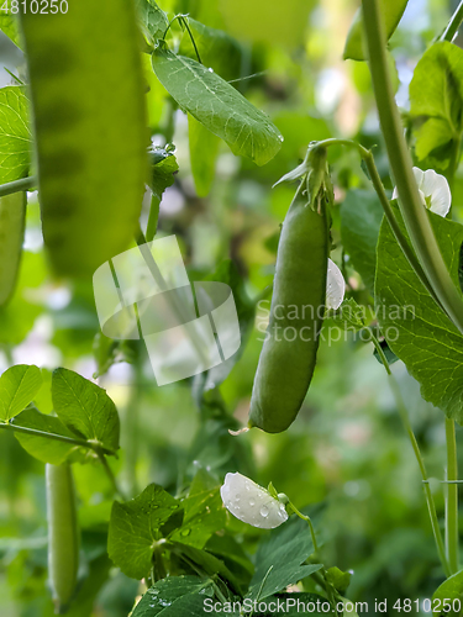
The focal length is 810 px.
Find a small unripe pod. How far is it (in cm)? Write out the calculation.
Location: (62, 534)
Opposite edges: (59, 465), (63, 611)
Span in the image = sqrt((63 - 59)^2 + (611 - 465)^2) = 146 px
Physical span ≈ 5.2 cm
Depth = focal length * physical span / span in the image = 810 * 5.2 / 146 = 28.8 cm
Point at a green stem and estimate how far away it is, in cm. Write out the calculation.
Location: (416, 453)
Opposite edges: (369, 330), (451, 571)
Span in the image = sqrt((451 - 369)^2 + (571 - 330)^2) = 255 px
Physical span ≈ 8.0 cm
Depth = focal length * physical span / span in the image = 810 * 8.0 / 255 = 25.4 cm
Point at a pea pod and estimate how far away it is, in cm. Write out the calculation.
Location: (294, 315)
Opposite edges: (274, 431), (324, 162)
Span in the image = sqrt((324 - 274)^2 + (431 - 162)^2) = 274 px
Physical span ≈ 7.3 cm
Depth = focal length * physical span / span in the image = 810 * 7.3 / 274 = 21.6 cm
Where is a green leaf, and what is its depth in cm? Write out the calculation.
Location: (217, 106)
Opposite edges: (153, 53), (275, 153)
Span in the image = sqrt((275 - 153)^2 + (153 - 53)^2) = 158 px
Physical span ≈ 4.3 cm
Depth = focal length * physical span / span in the image = 810 * 4.3 / 158 = 22.0 cm
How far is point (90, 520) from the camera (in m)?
0.342
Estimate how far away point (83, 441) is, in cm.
26.6
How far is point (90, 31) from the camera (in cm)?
15.3
